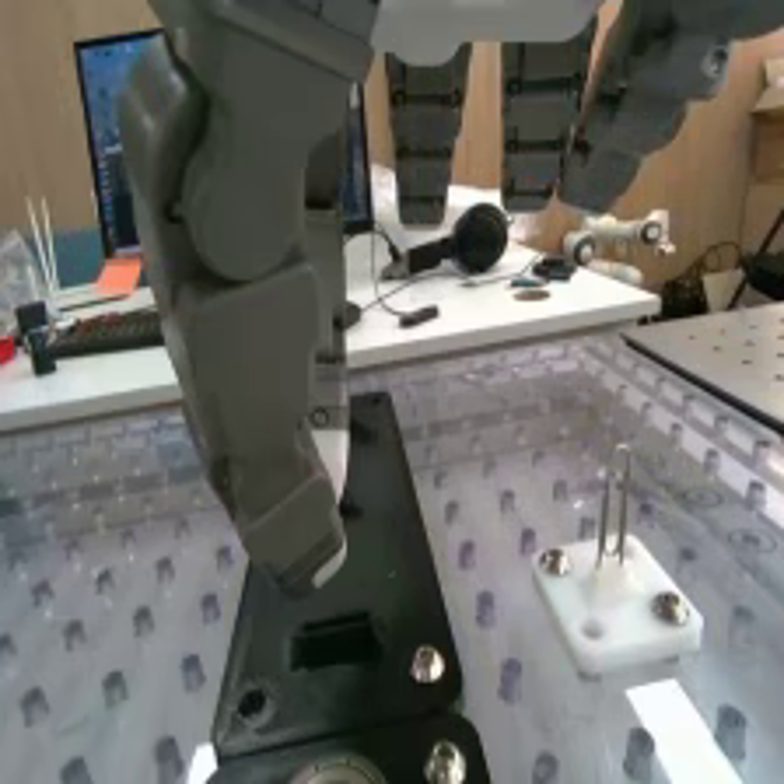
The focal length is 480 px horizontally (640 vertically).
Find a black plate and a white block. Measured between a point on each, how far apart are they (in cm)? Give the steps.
Black plate: at (358, 579), depth ~ 17.0 cm
White block: at (617, 603), depth ~ 15.0 cm
Offset across the image ~ 8.3 cm
Depth offset = 17.0 - 15.0 = 2.0 cm
Total distance = sqrt(offset across the image**2 + depth offset**2) = sqrt(8.3**2 + 2.0**2) = 8.5 cm
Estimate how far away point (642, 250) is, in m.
2.749
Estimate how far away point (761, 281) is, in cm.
208.1
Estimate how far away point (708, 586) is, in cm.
16.1
